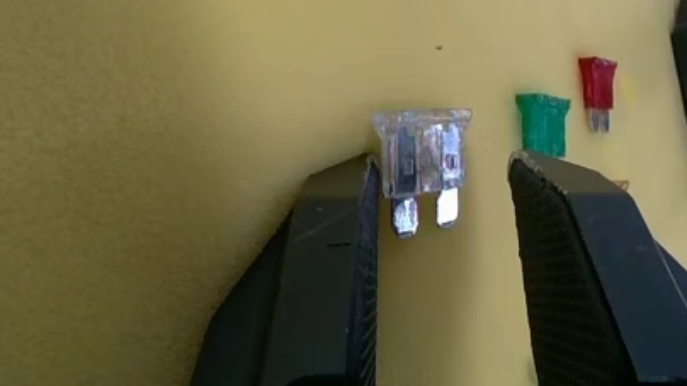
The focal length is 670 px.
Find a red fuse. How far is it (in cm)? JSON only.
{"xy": [597, 72], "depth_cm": 17.0}
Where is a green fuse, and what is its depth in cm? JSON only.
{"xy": [545, 111], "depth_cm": 13.9}
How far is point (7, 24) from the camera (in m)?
0.061
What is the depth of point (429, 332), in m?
0.098
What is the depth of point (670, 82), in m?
0.250
